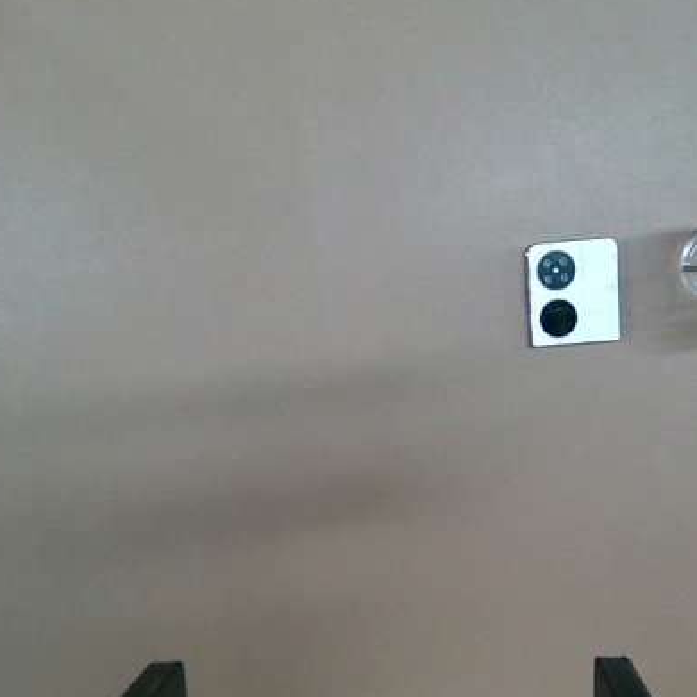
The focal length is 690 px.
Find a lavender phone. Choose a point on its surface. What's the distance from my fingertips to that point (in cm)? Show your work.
Where the fingertips would meet: at (391, 671), depth ≈ 16.4 cm
Lavender phone: at (571, 292), depth ≈ 58.2 cm
Forward = object depth - fingertip depth = 58.2 - 16.4 = 41.8 cm
Right of the fingertips ≈ 12.4 cm
Down from the fingertips ≈ -16.7 cm
Straight-line distance = √(forward² + right² + down²) = √(41.8² + 12.4² + (-16.7)²) = 46.7 cm
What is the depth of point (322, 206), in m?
0.574
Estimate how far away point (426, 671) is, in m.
0.671
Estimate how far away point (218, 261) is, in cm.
58.7
